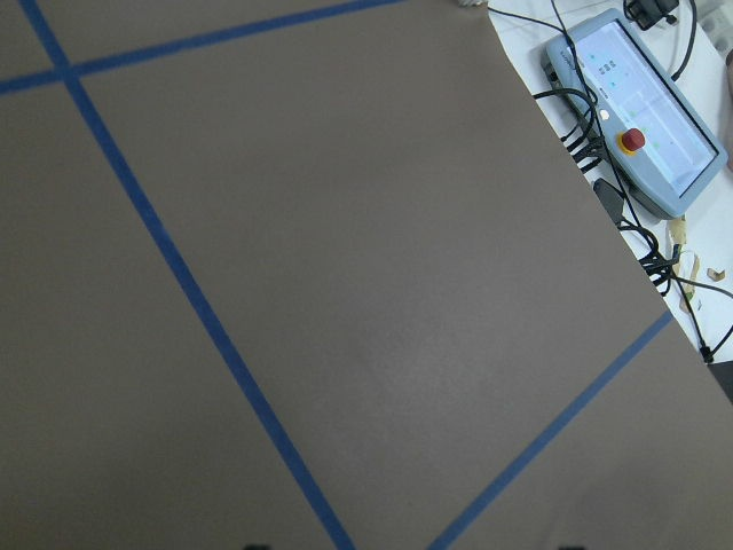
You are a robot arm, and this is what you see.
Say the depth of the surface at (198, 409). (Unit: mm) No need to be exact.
About 318 mm.
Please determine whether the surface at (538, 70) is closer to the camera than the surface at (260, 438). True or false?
False.
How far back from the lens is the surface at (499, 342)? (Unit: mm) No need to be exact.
About 429 mm.
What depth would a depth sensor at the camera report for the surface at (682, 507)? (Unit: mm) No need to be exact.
About 455 mm.
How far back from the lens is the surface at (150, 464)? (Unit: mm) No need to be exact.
About 298 mm.
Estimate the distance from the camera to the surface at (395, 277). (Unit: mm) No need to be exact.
About 406 mm.
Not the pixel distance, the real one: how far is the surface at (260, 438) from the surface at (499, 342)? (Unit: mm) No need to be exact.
About 206 mm.
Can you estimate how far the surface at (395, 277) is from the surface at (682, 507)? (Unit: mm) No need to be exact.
About 323 mm.
